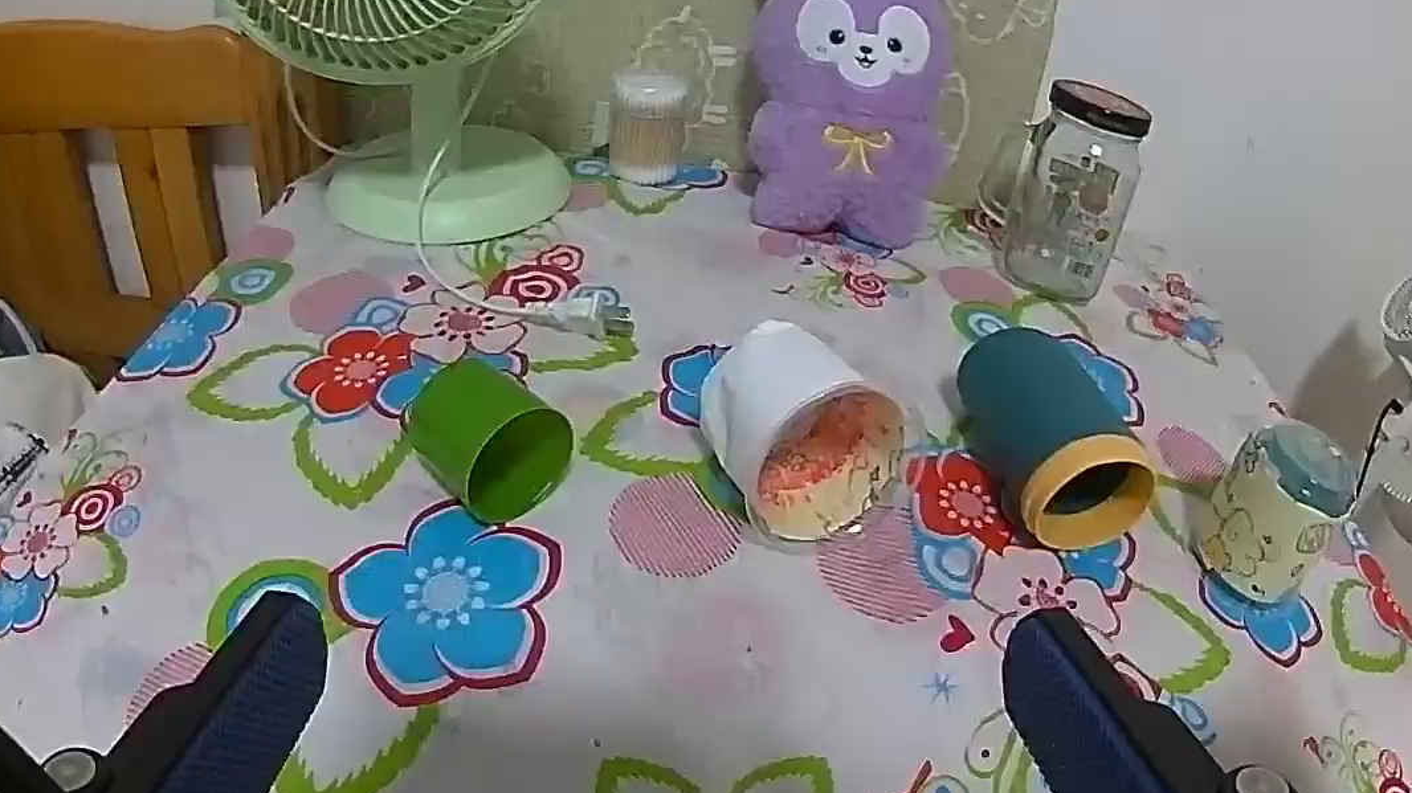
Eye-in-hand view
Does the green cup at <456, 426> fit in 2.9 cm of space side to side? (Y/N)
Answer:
N
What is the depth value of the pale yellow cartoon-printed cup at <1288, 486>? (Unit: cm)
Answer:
Close to 27.7 cm.
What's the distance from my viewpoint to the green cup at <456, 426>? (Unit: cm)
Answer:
30.4 cm.
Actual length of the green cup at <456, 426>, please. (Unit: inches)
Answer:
About 2.8 in.
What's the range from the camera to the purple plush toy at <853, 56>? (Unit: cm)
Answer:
About 50.1 cm.
